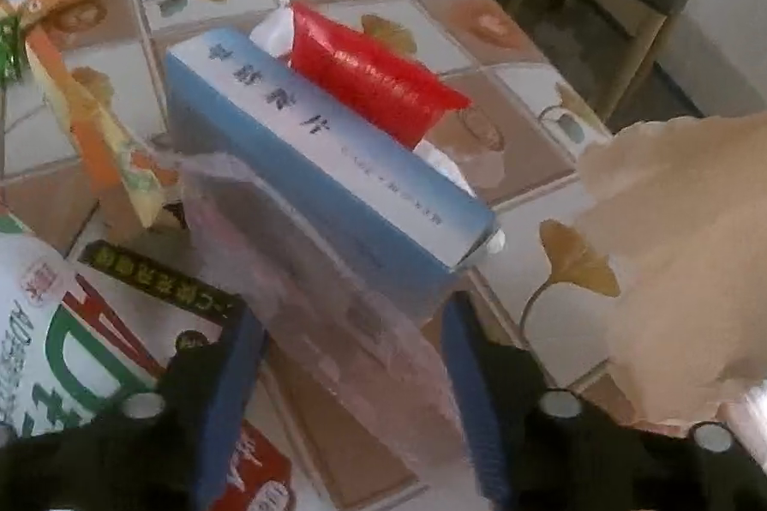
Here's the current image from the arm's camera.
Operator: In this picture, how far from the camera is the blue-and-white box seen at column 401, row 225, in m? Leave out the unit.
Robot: 0.15
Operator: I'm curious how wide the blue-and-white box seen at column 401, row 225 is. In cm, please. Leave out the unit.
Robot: 4
